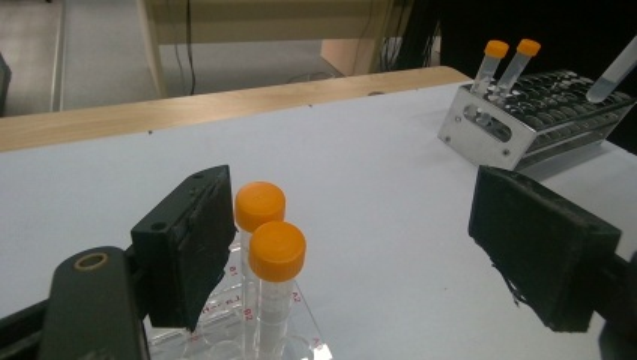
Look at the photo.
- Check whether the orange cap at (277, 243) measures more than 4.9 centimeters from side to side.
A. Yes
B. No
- B
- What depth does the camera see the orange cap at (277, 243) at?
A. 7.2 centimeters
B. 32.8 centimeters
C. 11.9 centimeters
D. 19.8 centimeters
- C
